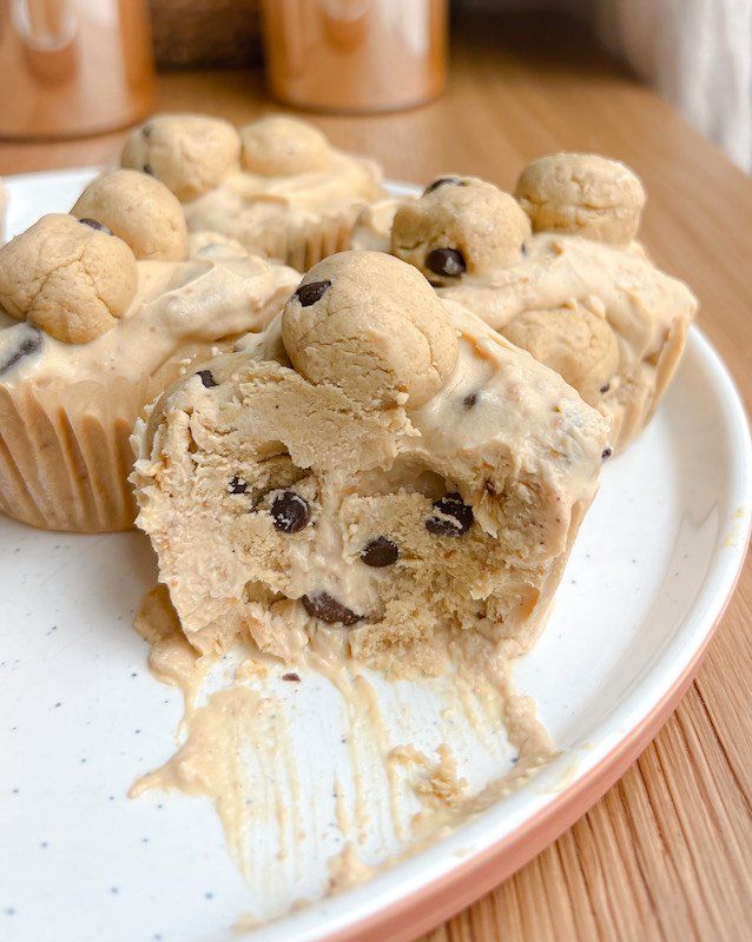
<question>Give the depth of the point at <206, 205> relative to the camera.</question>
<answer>Roughly 0.292 meters.</answer>
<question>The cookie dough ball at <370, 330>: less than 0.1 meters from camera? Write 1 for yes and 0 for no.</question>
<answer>0</answer>
